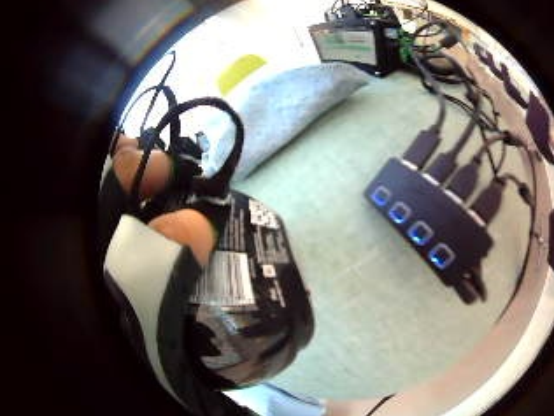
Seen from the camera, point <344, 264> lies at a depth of 9.8 centimetres.
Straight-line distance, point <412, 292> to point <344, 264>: 6.6 centimetres.
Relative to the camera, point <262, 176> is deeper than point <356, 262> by 9.2 centimetres.
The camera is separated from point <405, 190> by 5.6 centimetres.
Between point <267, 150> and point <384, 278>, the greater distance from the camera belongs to point <267, 150>.
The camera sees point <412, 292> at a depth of 5.4 centimetres.
